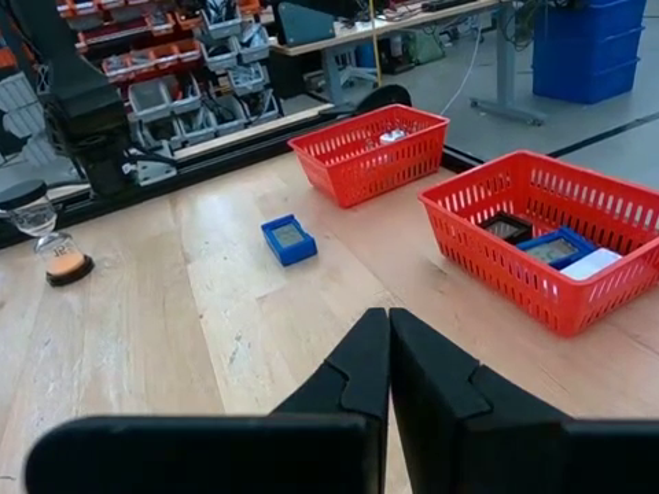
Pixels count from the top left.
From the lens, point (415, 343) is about 83 mm away.
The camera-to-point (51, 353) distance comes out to 369 mm.
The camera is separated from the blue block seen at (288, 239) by 418 mm.
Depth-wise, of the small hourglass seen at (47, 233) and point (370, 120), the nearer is the small hourglass seen at (47, 233).
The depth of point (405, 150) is 472 mm.
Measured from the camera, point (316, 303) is 353 mm away.
